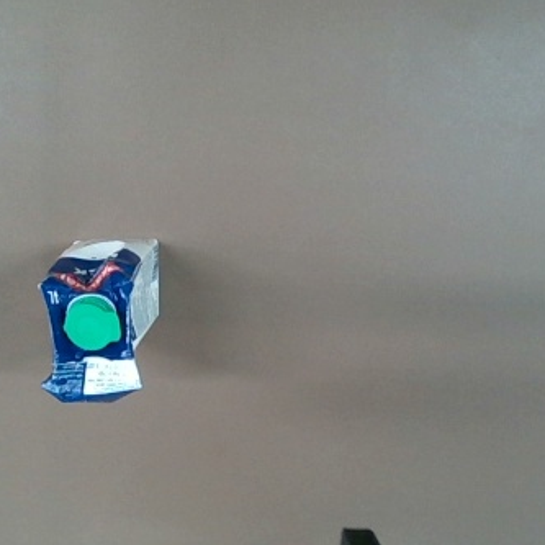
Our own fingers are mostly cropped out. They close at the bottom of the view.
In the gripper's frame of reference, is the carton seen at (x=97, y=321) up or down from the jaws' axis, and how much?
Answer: Go 2.9 cm up.
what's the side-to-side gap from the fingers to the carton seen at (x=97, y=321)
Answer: For the carton seen at (x=97, y=321): 5.0 cm left.
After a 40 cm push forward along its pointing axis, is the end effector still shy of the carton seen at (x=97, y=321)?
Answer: no
